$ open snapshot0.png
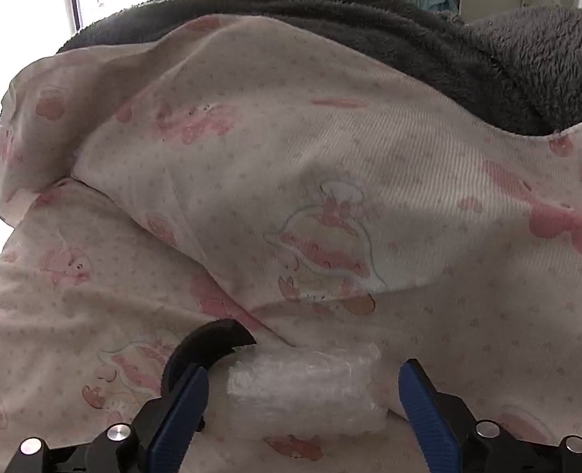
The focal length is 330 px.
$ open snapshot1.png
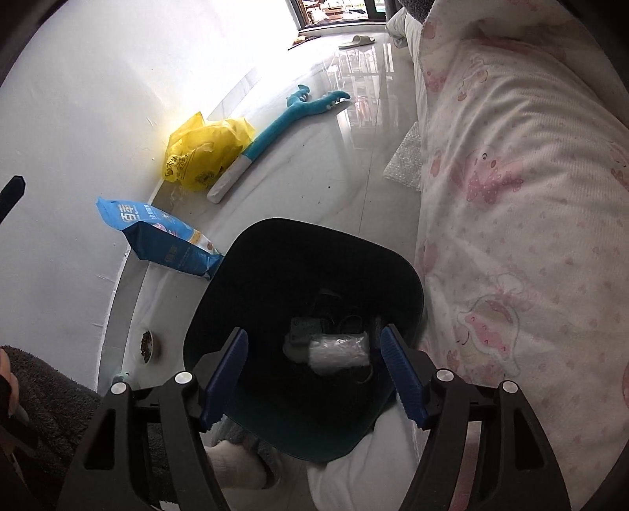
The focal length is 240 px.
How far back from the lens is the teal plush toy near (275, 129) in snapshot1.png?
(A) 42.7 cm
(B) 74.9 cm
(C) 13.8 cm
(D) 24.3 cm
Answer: (B) 74.9 cm
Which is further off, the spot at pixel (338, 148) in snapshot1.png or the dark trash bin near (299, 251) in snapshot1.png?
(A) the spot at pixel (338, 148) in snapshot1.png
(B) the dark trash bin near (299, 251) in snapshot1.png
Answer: (A) the spot at pixel (338, 148) in snapshot1.png
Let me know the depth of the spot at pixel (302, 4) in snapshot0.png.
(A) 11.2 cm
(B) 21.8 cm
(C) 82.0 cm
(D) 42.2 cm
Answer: (B) 21.8 cm
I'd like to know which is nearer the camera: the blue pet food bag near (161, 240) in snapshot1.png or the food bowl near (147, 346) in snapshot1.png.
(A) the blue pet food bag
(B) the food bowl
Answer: (A) the blue pet food bag
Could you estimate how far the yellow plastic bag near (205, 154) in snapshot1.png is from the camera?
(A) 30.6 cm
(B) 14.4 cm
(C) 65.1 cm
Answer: (C) 65.1 cm
